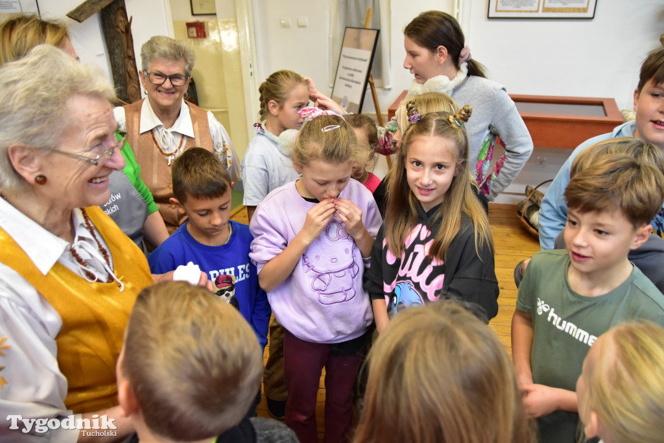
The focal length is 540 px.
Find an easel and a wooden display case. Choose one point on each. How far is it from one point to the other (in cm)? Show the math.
Easel: pixel (374, 90), depth ≈ 327.0 cm
Wooden display case: pixel (559, 118), depth ≈ 275.9 cm
Difference in the image plane ≈ 94.8 cm
Depth difference = 327.0 - 275.9 = 51.1 cm
Distance = sqrt(difference in the image plane^2 + depth difference^2) = sqrt(94.8^2 + 51.1^2) = 107.7 cm
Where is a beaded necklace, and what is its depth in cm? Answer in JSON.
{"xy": [98, 246], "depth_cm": 118.9}
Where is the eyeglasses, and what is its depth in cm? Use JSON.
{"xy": [104, 153], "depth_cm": 110.9}
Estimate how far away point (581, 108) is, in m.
3.03
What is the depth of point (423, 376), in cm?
87.8
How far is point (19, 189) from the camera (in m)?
1.06
